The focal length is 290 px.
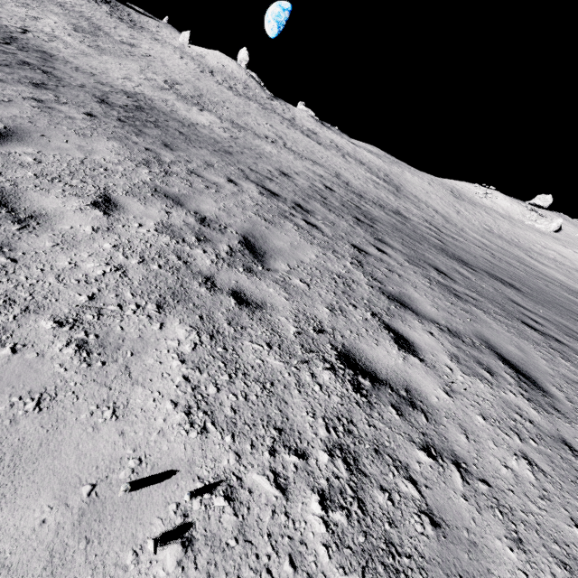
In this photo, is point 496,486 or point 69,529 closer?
point 69,529

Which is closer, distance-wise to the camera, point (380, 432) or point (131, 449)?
point (131, 449)

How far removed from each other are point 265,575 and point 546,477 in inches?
103

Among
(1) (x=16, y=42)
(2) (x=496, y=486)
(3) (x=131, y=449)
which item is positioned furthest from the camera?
(1) (x=16, y=42)

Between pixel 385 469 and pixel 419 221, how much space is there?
19129 millimetres

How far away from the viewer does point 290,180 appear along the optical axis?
12016 mm

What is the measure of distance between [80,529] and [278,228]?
187 inches

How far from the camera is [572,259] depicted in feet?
119

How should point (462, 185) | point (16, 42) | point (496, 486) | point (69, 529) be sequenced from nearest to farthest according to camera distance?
point (69, 529) → point (496, 486) → point (16, 42) → point (462, 185)

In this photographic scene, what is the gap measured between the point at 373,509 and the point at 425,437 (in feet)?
2.94

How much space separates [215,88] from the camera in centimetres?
3356

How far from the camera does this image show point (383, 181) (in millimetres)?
30766

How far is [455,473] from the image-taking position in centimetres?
218

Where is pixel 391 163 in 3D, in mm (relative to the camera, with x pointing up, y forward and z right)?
(20653, 47719, 16925)

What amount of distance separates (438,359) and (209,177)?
608 centimetres

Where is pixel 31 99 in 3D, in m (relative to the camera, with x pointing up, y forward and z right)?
(4.32, 6.59, -5.88)

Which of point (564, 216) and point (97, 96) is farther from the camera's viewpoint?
point (564, 216)

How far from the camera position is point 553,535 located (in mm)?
2031

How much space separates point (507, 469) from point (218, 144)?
13.9 metres

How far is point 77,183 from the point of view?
3.91 metres

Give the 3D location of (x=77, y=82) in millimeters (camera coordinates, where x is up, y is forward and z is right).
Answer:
(8044, 11266, -8256)

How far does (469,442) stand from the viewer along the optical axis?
8.20 feet

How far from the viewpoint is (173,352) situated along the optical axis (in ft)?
7.05
